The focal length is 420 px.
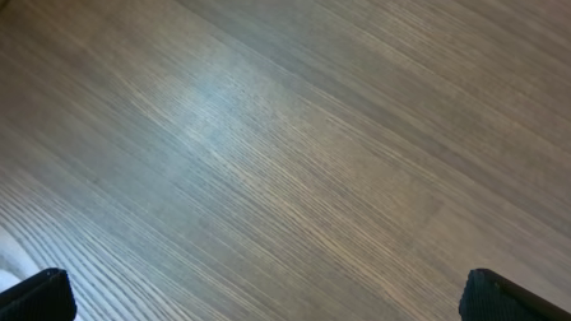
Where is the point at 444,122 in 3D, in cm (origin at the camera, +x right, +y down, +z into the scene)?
(14.8, -3.6, 39.1)

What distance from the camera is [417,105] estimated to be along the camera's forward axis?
0.394m

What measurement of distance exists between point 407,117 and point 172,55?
0.775 feet

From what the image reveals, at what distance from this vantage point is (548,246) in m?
0.378

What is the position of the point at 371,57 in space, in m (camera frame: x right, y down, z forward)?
(0.083, -0.100, 0.400)

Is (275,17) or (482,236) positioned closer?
(482,236)

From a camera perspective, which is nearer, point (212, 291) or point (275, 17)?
point (212, 291)

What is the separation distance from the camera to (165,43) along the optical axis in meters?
0.407

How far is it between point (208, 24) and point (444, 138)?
254mm

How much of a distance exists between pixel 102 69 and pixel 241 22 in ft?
0.484

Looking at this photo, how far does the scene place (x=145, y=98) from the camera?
40.1 centimetres

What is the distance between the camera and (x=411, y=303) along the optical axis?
1.231ft

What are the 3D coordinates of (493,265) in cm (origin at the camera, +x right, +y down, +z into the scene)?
(18.5, 9.3, 37.7)

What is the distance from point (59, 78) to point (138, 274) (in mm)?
211

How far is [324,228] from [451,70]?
0.634ft

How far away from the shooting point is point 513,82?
393 mm

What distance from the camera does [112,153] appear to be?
0.396 m

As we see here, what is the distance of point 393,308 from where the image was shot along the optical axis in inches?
14.77

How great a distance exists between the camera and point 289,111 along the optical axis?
396 mm

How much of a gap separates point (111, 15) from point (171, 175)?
6.99 inches
